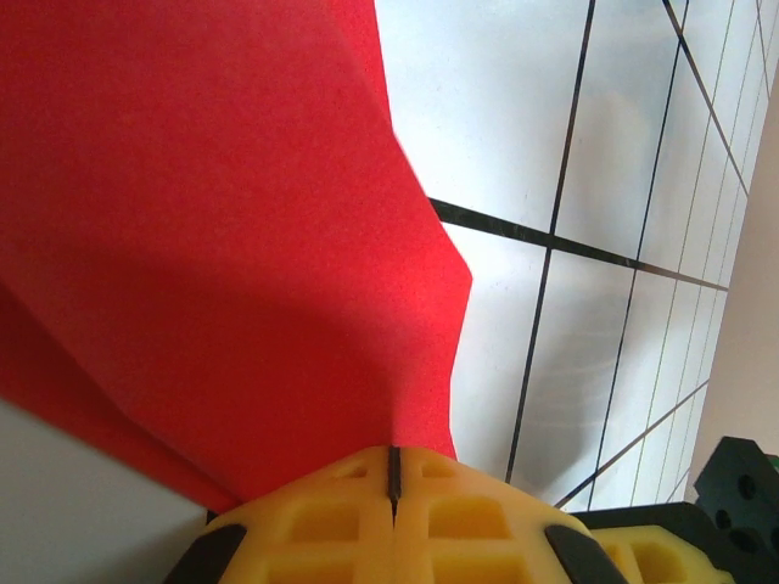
<question>Is the red paper sheet at [223, 236] leftward or rightward of the gripper?</question>
<answer>left</answer>
<question>Give the up/down error between the gripper's forward axis and the red paper sheet at [223, 236], measured in the wrist camera view. Answer in inches.</question>
<answer>up by 2.0</answer>
